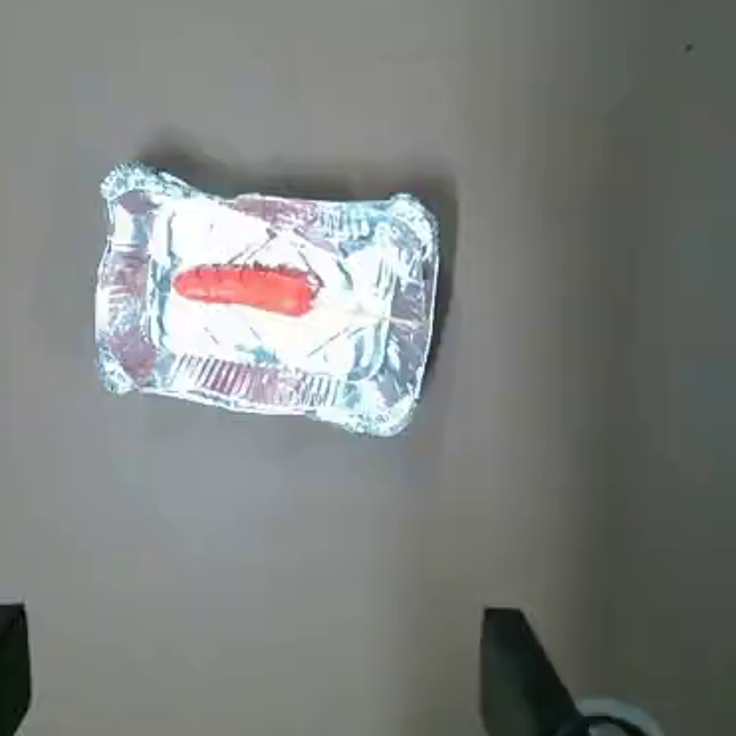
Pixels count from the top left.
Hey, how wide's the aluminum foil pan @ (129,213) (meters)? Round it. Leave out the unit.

0.15

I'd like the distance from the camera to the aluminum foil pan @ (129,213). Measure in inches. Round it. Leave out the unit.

21

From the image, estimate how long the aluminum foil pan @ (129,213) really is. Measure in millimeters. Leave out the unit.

233

